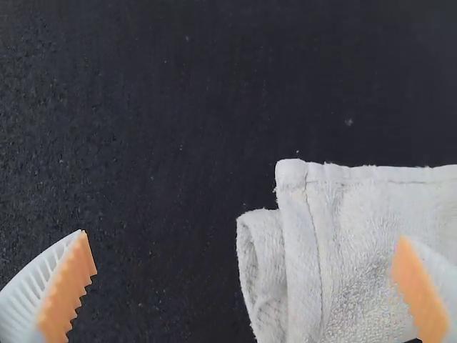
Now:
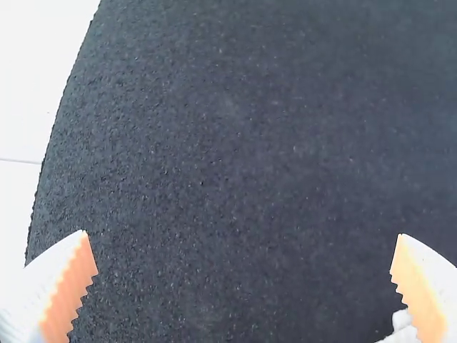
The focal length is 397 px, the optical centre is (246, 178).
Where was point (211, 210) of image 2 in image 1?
[33, 80]
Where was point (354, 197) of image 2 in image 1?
[199, 36]
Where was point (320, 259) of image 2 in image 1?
[155, 112]
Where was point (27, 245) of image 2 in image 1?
out of view
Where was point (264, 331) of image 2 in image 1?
[92, 211]
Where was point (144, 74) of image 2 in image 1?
out of view
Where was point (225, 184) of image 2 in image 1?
[48, 49]
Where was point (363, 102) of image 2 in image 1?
out of view
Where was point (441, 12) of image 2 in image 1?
out of view
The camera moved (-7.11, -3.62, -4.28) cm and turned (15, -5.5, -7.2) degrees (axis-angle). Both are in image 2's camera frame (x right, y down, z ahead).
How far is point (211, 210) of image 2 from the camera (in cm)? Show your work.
Match in image 1: (33, 80)
Lens distortion: too large to triangulate
Estimated depth ≈ 23.8 cm
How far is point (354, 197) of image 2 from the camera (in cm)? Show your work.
Match in image 1: (199, 36)
Lens distortion: too large to triangulate
Estimated depth ≈ 25.5 cm
